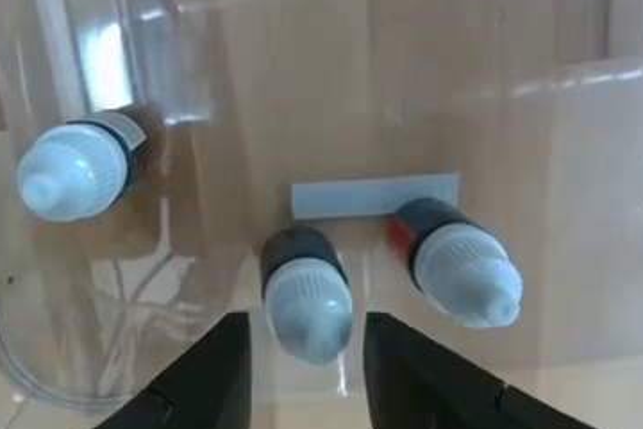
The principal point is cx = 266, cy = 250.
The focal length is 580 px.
Work out the vector from the gripper's fingertips to the small bottle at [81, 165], giving x, y, z in millimeters along the camera axes x right, y down, z forward.
=> (-42, -32, -9)
